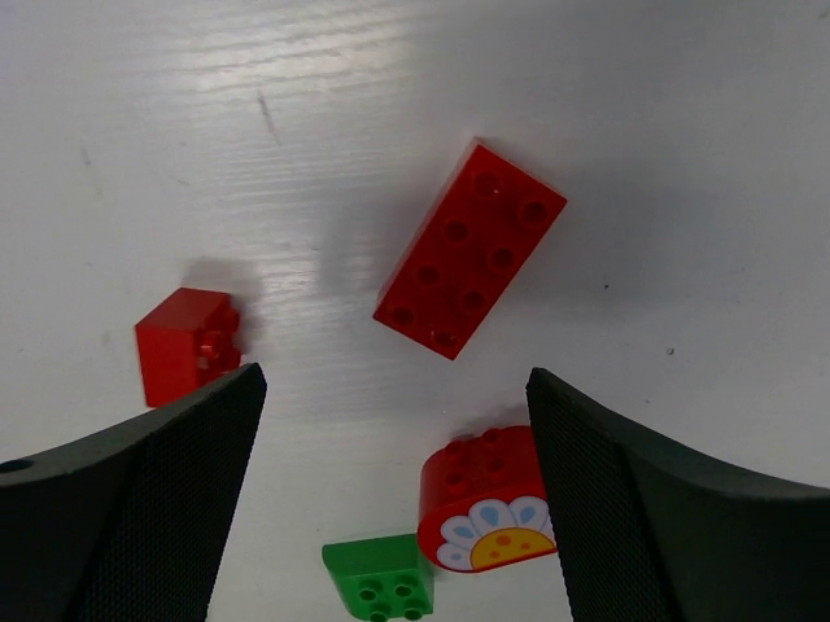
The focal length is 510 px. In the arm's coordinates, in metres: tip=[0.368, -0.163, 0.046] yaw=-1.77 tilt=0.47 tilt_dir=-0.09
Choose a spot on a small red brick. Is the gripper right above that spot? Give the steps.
Small red brick: at (188, 344)
Spot straight below the gripper: (398, 345)
Gap right in the picture ≈ -0.066 m
Gap up in the picture ≈ 0.003 m
Picture right, in the arm's axes = (cos(yaw), sin(yaw)) = (cos(-1.77), sin(-1.77)) = (-0.198, -0.980)
Picture up, in the arm's axes = (-sin(yaw), cos(yaw)) = (0.980, -0.198)
Move = gap right · picture right + gap up · picture up = -0.066 · (-0.198, -0.980) + 0.003 · (0.980, -0.198) = (0.016, 0.064) m
Goal = tip + move = (0.368, -0.163) + (0.016, 0.064) = (0.384, -0.099) m
Length of the move = √(0.016² + 0.064²) = 0.066 m
Lined up (within 0.02 m)? 0.066 ≥ 0.02, so no
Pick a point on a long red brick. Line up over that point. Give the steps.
Long red brick: at (470, 249)
Spot straight below the gripper: (398, 345)
Gap right in the picture ≈ 0.021 m
Gap up in the picture ≈ 0.033 m
Picture right, in the arm's axes = (cos(yaw), sin(yaw)) = (cos(-1.77), sin(-1.77)) = (-0.198, -0.980)
Picture up, in the arm's axes = (-sin(yaw), cos(yaw)) = (0.980, -0.198)
Move = gap right · picture right + gap up · picture up = 0.021 · (-0.198, -0.980) + 0.033 · (0.980, -0.198) = (0.028, -0.027) m
Goal = tip + move = (0.368, -0.163) + (0.028, -0.027) = (0.396, -0.190) m
Length of the move = √(0.028² + (-0.027)²) = 0.039 m
Lined up already (within 0.02 m)? 0.039 ≥ 0.02, so no
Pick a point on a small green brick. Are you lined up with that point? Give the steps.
Small green brick: at (380, 577)
Spot straight below the gripper: (398, 345)
Gap right in the picture ≈ -0.010 m
Gap up in the picture ≈ -0.118 m
Picture right, in the arm's axes = (cos(yaw), sin(yaw)) = (cos(-1.77), sin(-1.77)) = (-0.198, -0.980)
Picture up, in the arm's axes = (-sin(yaw), cos(yaw)) = (0.980, -0.198)
Move = gap right · picture right + gap up · picture up = -0.010 · (-0.198, -0.980) + (-0.118) · (0.980, -0.198) = (-0.114, 0.033) m
Goal = tip + move = (0.368, -0.163) + (-0.114, 0.033) = (0.254, -0.130) m
Length of the move = √((-0.114)² + 0.033²) = 0.119 m
Lined up (within 0.02 m)? 0.119 ≥ 0.02, so no
